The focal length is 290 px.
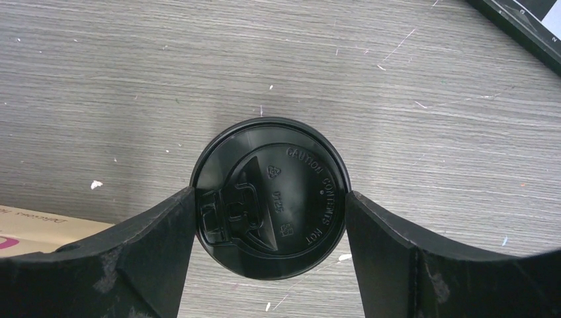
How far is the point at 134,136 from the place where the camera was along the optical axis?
242 millimetres

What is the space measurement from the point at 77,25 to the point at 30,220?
0.530 feet

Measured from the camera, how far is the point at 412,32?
0.797 feet

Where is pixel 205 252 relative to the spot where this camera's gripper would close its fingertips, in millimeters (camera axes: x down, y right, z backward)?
(62, -60, -103)

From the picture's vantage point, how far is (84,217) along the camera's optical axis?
0.806ft

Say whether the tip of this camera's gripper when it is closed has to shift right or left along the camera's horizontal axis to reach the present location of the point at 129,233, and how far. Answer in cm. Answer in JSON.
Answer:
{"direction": "left", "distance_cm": 4.3}

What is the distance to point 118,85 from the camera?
0.780 feet

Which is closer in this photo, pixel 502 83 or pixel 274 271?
pixel 274 271

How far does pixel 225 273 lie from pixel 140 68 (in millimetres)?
190

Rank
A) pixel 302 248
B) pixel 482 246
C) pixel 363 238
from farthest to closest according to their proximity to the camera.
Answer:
1. pixel 482 246
2. pixel 302 248
3. pixel 363 238

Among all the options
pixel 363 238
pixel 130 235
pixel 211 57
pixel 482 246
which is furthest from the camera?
pixel 482 246

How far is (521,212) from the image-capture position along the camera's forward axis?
0.854 ft

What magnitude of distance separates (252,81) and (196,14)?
7.1cm

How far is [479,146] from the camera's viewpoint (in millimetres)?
254

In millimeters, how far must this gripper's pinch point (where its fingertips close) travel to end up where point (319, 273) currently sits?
143

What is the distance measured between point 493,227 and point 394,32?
0.20 metres

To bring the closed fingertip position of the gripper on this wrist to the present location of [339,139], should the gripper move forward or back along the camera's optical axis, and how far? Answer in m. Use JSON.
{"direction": "forward", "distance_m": 0.099}

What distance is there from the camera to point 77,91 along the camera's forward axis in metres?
0.24

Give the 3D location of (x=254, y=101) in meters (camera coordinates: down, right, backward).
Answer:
(-0.052, -0.019, -0.243)

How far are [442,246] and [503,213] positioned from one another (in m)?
0.25

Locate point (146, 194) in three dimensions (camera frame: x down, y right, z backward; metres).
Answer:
(0.027, -0.113, -0.246)

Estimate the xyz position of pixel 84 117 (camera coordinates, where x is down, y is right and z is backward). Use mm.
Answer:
(-38, -162, -239)

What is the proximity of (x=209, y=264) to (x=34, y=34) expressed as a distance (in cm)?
24.0

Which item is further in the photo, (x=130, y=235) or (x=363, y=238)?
(x=363, y=238)

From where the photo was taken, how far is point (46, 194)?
243mm

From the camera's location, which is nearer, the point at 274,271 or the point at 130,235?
the point at 130,235

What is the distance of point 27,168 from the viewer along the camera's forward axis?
240 millimetres
